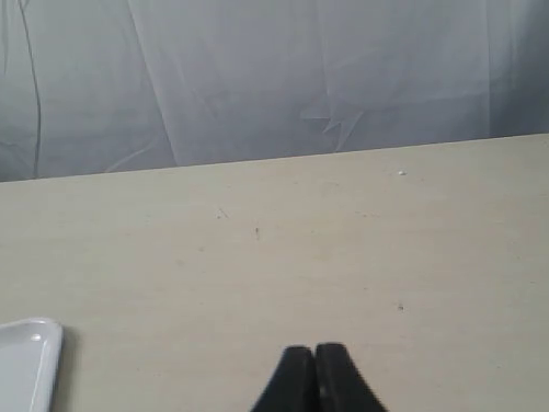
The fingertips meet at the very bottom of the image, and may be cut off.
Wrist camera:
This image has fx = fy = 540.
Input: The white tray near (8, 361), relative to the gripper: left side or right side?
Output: left
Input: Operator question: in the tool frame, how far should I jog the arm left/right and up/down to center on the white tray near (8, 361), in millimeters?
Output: left: 226mm and down: 155mm
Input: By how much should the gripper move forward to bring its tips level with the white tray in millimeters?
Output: 256mm
